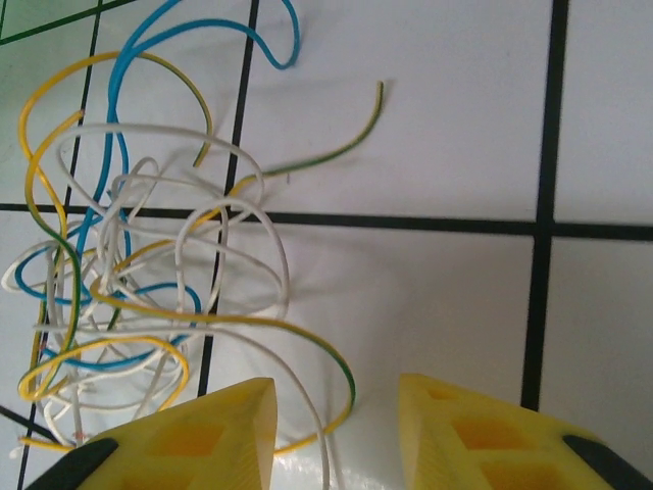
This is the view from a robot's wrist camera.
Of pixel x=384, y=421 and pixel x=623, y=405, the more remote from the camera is pixel x=384, y=421.
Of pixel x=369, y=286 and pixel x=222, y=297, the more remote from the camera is pixel x=222, y=297.
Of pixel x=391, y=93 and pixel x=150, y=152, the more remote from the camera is pixel x=150, y=152.
